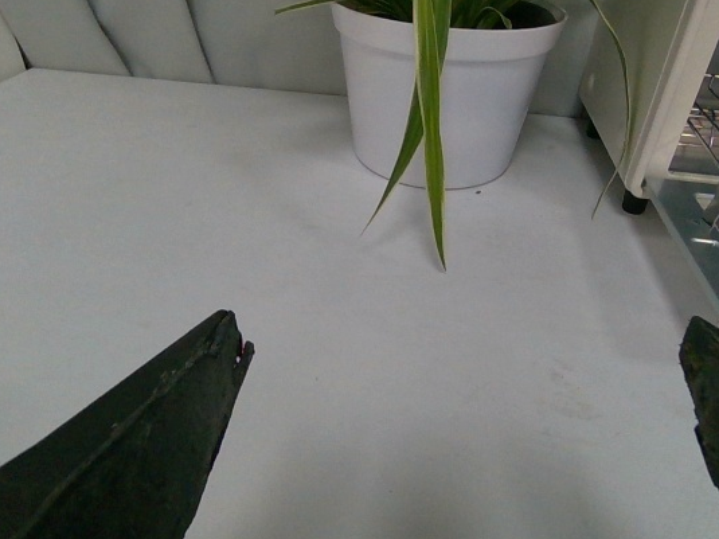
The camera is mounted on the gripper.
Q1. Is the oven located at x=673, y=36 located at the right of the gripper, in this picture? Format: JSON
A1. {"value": true}

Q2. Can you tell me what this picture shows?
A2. A white surface with a potted plant at the back, part of a pale appliance-like object with a wire rack on the right, and dark gripper fingers in the foreground.

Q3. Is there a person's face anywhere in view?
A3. No, there isn't.

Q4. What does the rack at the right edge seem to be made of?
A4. Metal wire

